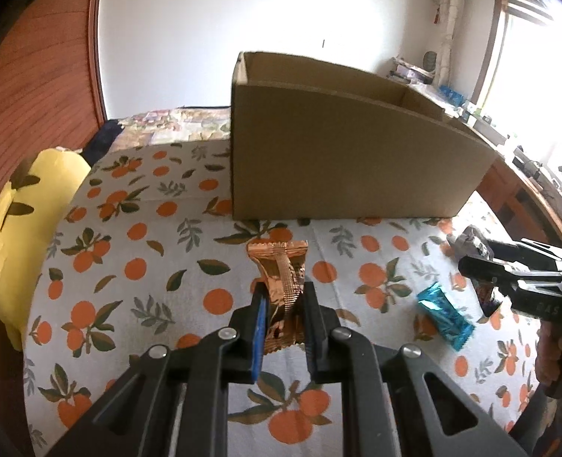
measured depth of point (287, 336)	97 mm
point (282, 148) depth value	151 mm
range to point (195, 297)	151 mm
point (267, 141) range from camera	145 mm
